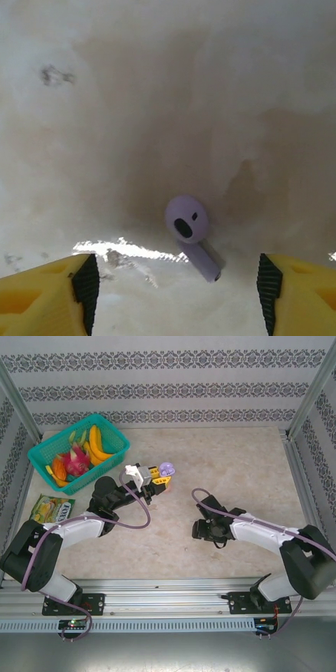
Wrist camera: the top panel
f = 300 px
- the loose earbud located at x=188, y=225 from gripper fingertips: 15 mm
